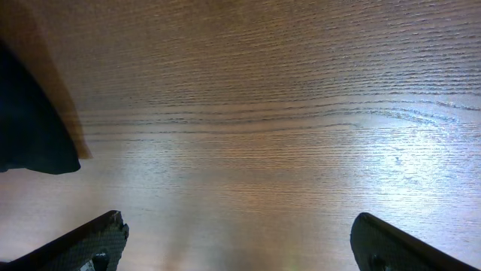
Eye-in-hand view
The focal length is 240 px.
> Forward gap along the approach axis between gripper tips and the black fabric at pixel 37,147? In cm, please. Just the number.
15
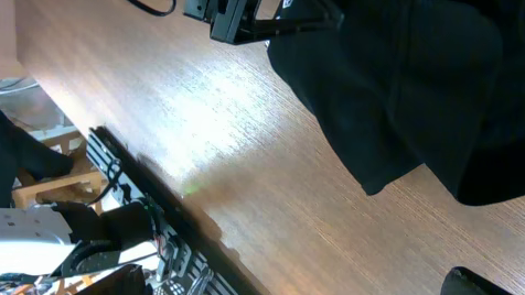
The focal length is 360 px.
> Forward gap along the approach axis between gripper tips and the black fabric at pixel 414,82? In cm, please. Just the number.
18
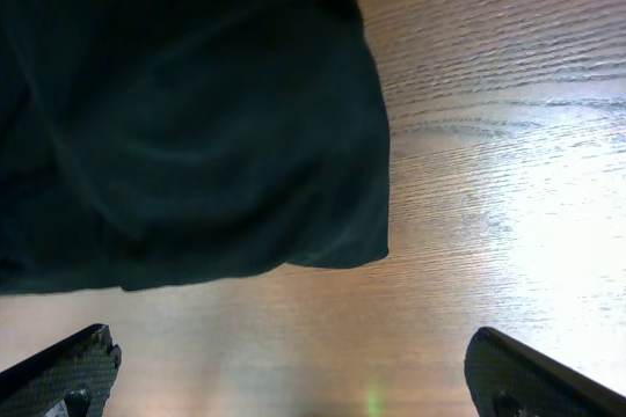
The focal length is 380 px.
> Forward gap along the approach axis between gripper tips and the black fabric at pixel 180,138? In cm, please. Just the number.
12
